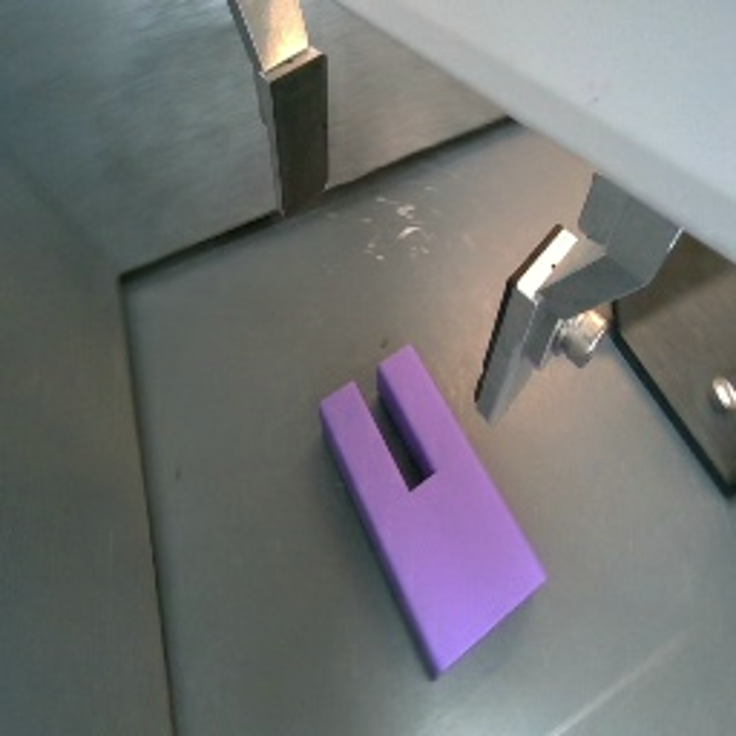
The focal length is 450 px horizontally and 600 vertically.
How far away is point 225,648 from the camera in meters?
0.187

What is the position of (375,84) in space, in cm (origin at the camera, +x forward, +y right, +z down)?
(29.3, 1.0, -14.1)

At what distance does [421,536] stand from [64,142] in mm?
253

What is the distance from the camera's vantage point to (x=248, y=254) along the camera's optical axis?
0.931 feet

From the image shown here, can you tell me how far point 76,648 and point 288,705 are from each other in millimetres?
79

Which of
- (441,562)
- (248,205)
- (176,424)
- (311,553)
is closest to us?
(441,562)

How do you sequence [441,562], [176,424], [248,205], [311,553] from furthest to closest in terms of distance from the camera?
[248,205], [176,424], [311,553], [441,562]

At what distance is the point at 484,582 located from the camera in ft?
0.578

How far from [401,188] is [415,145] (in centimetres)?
2.4

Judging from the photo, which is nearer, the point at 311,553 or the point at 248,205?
the point at 311,553

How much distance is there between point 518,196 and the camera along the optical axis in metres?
0.298

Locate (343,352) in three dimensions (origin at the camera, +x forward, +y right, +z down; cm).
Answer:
(25.0, -0.9, -0.8)

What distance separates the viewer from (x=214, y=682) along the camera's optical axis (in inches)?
7.16

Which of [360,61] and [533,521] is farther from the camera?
[360,61]

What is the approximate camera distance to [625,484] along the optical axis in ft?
0.694

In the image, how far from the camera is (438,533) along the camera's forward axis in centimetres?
18.5

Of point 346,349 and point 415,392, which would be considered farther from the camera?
point 346,349

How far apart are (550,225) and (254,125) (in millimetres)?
192

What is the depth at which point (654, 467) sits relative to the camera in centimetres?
21.5

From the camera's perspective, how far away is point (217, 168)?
275 millimetres

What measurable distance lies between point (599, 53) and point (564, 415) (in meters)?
0.188

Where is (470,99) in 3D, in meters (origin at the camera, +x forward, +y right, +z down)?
(0.311, 0.077, -0.142)

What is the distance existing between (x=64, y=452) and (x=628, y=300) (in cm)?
27.8
